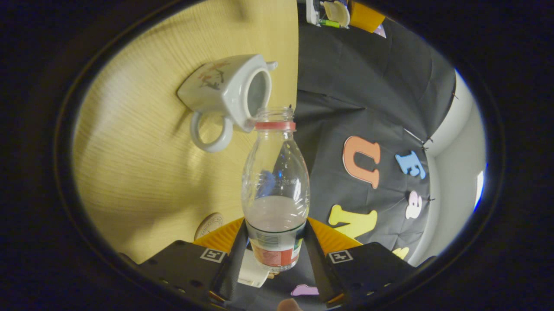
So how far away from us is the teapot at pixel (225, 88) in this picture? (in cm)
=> 6.3 centimeters
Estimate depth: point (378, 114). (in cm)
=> 85.7 centimeters
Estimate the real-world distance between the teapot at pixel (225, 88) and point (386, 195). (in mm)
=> 989 millimeters
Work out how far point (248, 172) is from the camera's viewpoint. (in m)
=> 0.101 meters
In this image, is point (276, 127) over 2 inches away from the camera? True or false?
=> true
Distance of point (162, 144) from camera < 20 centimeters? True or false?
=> true
